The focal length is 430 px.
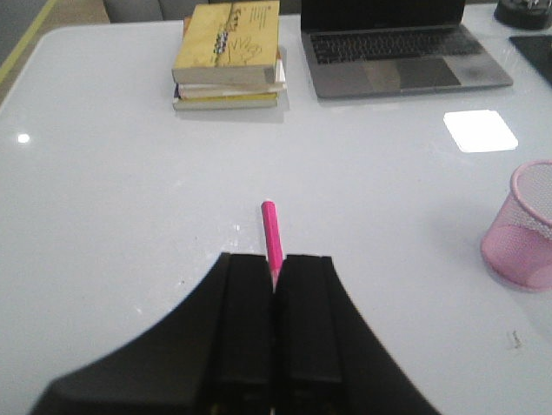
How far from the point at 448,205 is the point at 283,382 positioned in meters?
0.466

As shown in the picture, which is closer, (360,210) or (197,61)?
(360,210)

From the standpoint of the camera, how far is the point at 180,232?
0.473 meters

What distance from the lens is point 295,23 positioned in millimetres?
792

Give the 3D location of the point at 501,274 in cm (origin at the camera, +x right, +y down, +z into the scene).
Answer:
(22.2, 6.6, 42.8)

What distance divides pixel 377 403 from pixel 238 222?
418mm

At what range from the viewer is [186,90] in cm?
60.1

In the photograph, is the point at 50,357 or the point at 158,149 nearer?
the point at 50,357

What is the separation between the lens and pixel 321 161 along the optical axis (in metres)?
0.544

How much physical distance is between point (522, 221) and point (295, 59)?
0.461 metres

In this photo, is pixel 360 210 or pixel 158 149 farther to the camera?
pixel 158 149

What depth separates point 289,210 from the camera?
19.34 inches

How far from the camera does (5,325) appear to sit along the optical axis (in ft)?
1.329

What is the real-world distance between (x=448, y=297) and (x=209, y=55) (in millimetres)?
438

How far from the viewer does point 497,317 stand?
40.4cm

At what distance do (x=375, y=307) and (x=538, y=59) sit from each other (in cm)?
55.1

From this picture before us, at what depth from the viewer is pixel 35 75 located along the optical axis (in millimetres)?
683

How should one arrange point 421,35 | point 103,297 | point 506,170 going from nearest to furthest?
point 103,297
point 506,170
point 421,35

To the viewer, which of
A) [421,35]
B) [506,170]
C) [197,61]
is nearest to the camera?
[506,170]

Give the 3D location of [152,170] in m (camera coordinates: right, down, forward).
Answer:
(-0.156, -0.047, 0.539)

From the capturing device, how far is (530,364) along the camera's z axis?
0.375 meters

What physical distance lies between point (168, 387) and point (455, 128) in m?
0.596

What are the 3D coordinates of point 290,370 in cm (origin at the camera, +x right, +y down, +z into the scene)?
(0.2, 2.7, 7.3)
